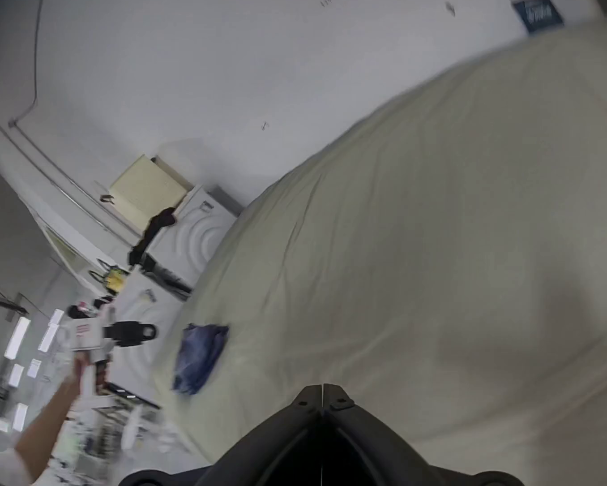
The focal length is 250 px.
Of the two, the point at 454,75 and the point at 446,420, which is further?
the point at 454,75

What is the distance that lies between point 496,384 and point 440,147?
0.38m

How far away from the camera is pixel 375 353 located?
234 millimetres

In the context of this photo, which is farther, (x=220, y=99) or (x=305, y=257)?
(x=220, y=99)

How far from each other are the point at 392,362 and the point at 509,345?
11.0 cm

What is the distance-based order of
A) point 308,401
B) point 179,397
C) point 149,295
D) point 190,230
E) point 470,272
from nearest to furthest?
1. point 308,401
2. point 470,272
3. point 179,397
4. point 149,295
5. point 190,230

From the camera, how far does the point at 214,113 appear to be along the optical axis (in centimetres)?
124.6

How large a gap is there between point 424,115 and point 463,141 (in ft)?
0.74

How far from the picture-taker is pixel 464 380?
151 mm

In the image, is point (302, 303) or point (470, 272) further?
point (302, 303)

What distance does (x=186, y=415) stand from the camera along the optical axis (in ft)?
1.53

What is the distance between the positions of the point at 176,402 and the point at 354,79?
1284mm

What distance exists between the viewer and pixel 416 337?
211mm

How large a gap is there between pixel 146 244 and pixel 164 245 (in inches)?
7.00

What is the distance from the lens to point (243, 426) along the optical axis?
1.009ft

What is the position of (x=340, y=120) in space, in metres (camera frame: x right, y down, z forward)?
(0.156, -0.557, 1.065)

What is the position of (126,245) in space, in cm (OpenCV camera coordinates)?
(-153.6, -3.4, 188.3)

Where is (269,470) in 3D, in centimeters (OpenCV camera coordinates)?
(-1.0, 5.9, 4.8)

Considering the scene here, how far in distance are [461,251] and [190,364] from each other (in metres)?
0.56

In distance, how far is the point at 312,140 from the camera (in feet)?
3.93

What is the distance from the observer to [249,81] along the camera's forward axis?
1052mm

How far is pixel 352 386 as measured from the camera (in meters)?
0.23

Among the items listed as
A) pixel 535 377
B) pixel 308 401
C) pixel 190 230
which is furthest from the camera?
pixel 190 230
